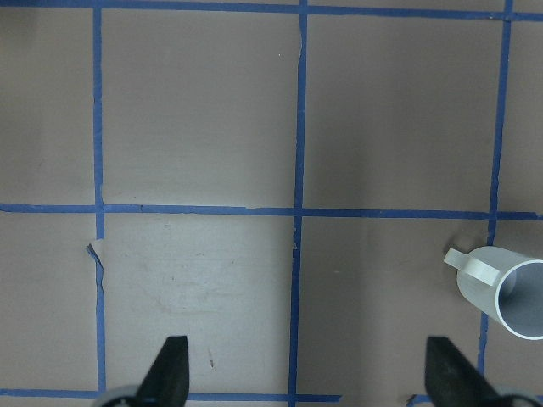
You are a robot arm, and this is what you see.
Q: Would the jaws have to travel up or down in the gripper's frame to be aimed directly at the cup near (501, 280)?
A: It's down in the gripper's frame.
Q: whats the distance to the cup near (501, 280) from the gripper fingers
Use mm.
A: 320 millimetres from the fingertips.
